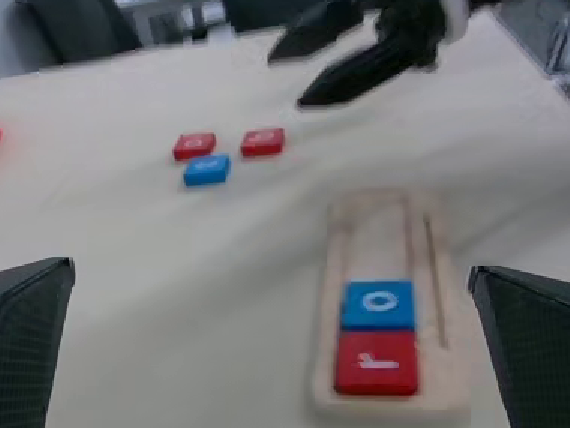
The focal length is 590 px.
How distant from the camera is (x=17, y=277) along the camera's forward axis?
0.08 metres

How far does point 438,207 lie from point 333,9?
6.83 inches

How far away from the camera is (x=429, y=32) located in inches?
13.15

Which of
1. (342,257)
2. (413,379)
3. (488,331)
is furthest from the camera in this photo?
(342,257)

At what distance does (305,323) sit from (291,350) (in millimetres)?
17

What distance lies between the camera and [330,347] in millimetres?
229

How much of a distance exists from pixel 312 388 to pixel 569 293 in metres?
0.14

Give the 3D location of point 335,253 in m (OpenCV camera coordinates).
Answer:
(0.024, 0.019, 0.289)

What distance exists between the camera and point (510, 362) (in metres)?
0.09

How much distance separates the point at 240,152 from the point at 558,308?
0.36 meters

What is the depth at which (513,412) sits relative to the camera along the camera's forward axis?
0.301 feet

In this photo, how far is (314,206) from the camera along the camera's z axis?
0.34m

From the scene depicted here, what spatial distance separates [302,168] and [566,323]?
1.013ft

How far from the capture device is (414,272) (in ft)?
0.87

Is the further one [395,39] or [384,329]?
[395,39]

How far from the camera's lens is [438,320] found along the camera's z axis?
235mm

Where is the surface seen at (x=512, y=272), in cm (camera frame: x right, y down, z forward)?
(3.6, 0.9, 9.7)

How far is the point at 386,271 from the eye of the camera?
0.27 metres

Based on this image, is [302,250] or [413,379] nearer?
[413,379]

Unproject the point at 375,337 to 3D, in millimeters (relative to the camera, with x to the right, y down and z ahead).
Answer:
(34, 47, 227)

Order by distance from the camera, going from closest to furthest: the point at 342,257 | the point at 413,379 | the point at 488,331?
the point at 488,331 → the point at 413,379 → the point at 342,257

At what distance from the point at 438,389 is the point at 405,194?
0.455ft

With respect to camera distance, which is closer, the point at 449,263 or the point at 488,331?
the point at 488,331
